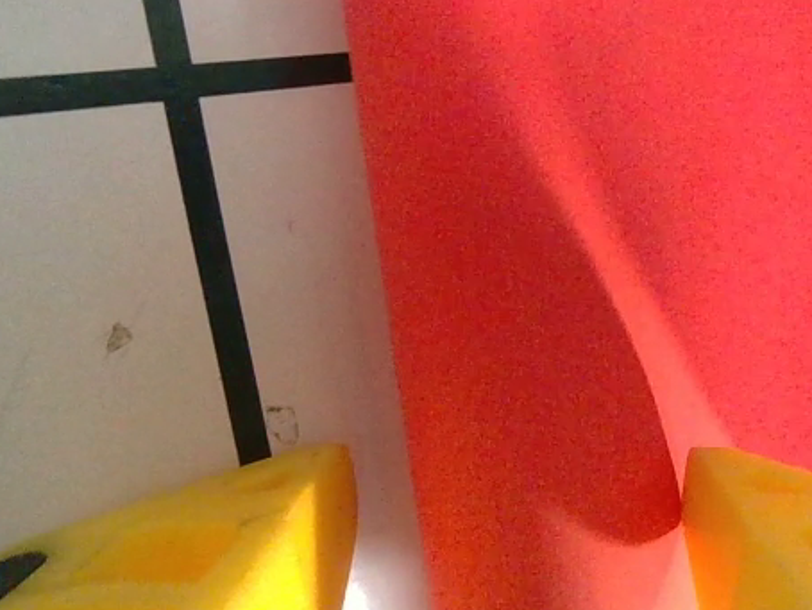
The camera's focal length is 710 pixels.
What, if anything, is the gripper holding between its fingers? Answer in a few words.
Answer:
Nothing; the fingers are apart.
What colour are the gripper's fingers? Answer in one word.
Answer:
Yellow
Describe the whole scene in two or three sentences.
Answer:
Two yellow gripper fingers reach in from the bottom of a close-up view. On the left is a white surface with crossing black lines and a few small marks, and on the right is a plain red area with shadows across it.
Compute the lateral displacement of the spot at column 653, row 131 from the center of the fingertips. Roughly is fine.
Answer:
Right 21 millimeters
